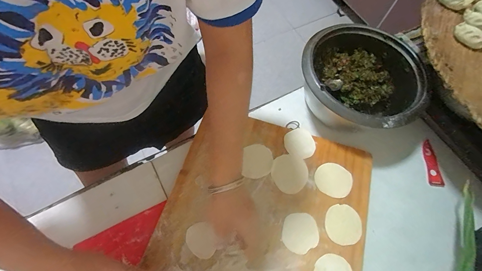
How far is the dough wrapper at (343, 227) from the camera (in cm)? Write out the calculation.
Opposite edges: (343, 204), (343, 246)
Real size ≈ 7.7 cm
Apparent size = 246 - 204 = 42 px
Focal length ≈ 240 px
Distance = focal length × real size / apparent size = 240 × 7.7 / 42 = 44.0 cm
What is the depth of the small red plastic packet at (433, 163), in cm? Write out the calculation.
Opposite edges: (423, 141), (438, 186)
Real size ≈ 10.7 cm
Apparent size = √((438 - 423)² + (186 - 141)²) = 47 px
Distance = focal length × real size / apparent size = 240 × 10.7 / 47 = 54.6 cm
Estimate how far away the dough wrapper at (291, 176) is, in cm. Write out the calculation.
Opposite edges: (289, 153), (289, 194)
Real size ≈ 8.1 cm
Apparent size = 194 - 153 = 41 px
Distance = focal length × real size / apparent size = 240 × 8.1 / 41 = 47.4 cm
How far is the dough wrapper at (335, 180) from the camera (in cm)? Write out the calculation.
Opposite edges: (314, 180), (353, 180)
Real size ≈ 7.7 cm
Apparent size = 353 - 314 = 39 px
Distance = focal length × real size / apparent size = 240 × 7.7 / 39 = 47.4 cm
